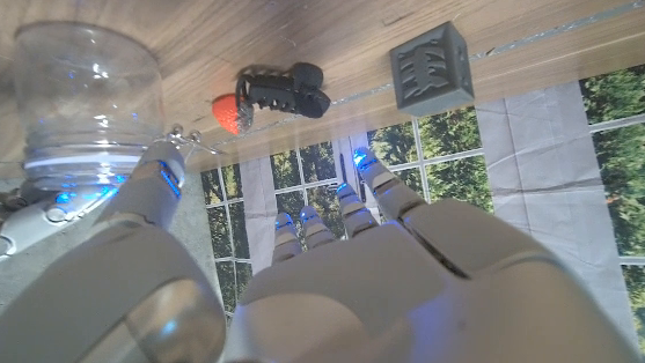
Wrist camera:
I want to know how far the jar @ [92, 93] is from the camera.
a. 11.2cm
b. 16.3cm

b

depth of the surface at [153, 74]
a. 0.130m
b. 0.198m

b

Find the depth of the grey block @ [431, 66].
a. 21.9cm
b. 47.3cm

a

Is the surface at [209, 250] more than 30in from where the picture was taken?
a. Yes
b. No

a

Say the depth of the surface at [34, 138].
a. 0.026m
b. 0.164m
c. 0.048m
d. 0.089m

b

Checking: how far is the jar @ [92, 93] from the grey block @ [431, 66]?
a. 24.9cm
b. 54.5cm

a

